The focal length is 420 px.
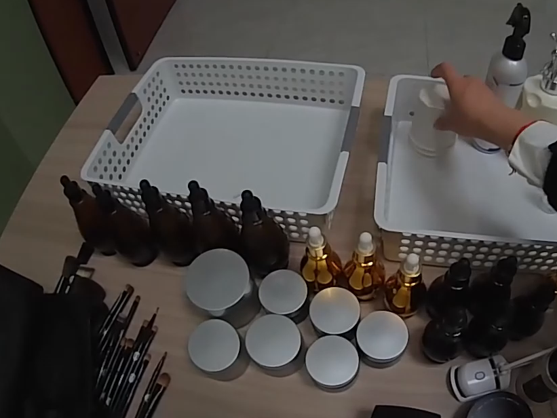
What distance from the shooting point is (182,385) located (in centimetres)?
41.1

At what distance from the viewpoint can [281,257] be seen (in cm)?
45.9

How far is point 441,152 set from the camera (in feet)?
1.70

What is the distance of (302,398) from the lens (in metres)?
0.39

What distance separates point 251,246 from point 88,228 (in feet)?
0.71

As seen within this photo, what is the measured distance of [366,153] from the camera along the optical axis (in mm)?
550

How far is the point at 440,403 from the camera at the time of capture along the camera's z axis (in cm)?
35.9

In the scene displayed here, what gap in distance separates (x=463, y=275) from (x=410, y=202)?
16.7 centimetres

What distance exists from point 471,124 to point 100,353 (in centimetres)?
47.7

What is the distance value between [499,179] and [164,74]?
0.53m

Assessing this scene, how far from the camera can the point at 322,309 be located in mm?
409

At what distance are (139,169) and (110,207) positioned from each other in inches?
7.18

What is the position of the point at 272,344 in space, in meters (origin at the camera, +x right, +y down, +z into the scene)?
(-0.009, 0.127, 0.384)

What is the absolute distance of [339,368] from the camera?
0.37 metres

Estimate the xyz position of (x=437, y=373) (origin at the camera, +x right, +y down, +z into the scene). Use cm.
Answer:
(15.3, 16.9, 37.7)

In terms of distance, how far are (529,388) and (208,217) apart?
36.3 centimetres

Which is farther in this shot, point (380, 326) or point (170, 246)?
point (170, 246)

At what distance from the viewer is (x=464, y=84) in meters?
0.41

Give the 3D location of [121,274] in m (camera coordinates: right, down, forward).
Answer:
(-0.201, 0.082, 0.501)
